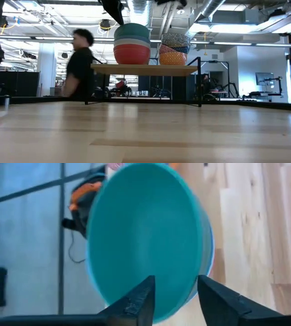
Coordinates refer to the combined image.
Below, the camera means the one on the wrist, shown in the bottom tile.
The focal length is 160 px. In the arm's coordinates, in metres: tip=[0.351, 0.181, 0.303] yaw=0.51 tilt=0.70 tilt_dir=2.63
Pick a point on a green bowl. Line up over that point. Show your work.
Green bowl: at (145, 238)
Going straight down, the gripper lands at: (184, 284)
Gap right in the image ≈ -0.061 m
Gap up in the image ≈ 0.061 m
Image right, in the arm's axes = (cos(yaw), sin(yaw)) = (cos(0.51), sin(0.51)) = (0.873, 0.488)
Image up, in the arm's axes = (-sin(yaw), cos(yaw)) = (-0.488, 0.873)
Move = gap right · image right + gap up · image up = -0.061 · (0.873, 0.488) + 0.061 · (-0.488, 0.873) = (-0.083, 0.023) m
Goal = tip + move = (0.351, 0.181) + (-0.083, 0.023) = (0.268, 0.204) m
Distance to move = √((-0.083)² + 0.023²) = 0.086 m
Lined up before the move (within 0.02 m)? 0.086 ≥ 0.02, so no
